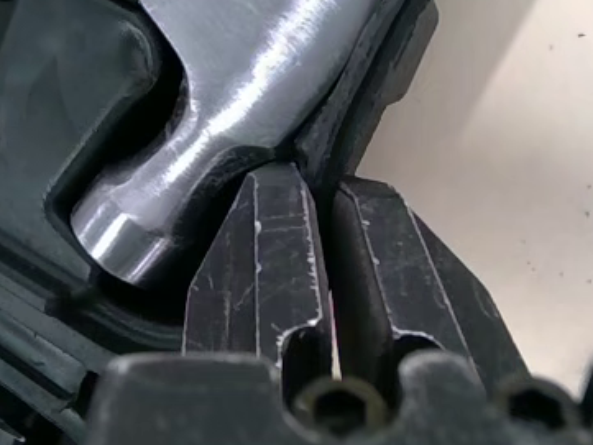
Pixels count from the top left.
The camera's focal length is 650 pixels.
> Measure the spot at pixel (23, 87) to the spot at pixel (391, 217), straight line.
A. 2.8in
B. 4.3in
A
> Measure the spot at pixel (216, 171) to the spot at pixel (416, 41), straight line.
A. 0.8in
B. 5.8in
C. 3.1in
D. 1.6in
D
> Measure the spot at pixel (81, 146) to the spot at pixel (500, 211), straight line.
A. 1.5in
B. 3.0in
B
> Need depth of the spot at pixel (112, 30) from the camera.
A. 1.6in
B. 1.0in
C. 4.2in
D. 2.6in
C
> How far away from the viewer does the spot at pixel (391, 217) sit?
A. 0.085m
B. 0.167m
A
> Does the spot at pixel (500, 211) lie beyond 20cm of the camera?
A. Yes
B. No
B
